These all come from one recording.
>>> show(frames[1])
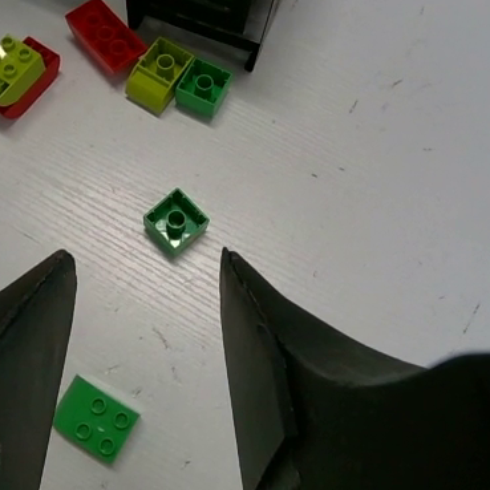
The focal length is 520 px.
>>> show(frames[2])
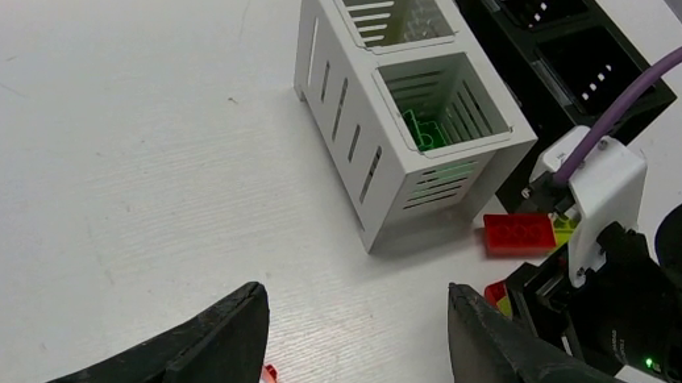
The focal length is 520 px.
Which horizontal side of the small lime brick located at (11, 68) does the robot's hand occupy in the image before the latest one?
Right
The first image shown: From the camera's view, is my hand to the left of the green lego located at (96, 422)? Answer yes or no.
No
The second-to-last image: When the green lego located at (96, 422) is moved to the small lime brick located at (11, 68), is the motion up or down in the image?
Up
